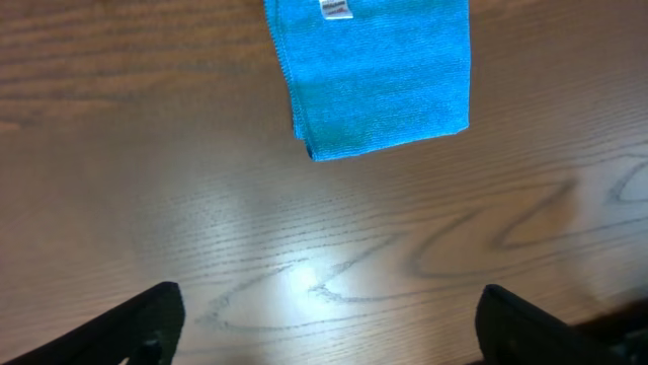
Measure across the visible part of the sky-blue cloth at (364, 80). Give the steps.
Physical size ~ 14.6 cm
Edges: (287, 80), (469, 80)
Apparent size = 469 - 287 = 182 px
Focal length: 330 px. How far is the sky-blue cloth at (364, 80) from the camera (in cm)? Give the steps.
Distance from the camera = focal length * physical size / apparent size = 330 * 14.6 / 182 = 26.5 cm
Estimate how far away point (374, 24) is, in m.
0.252
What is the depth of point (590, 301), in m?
0.394
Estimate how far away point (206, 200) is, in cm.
29.0
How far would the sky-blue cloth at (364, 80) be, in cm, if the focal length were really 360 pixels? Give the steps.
Distance from the camera = focal length * physical size / apparent size = 360 * 14.6 / 182 = 28.9 cm
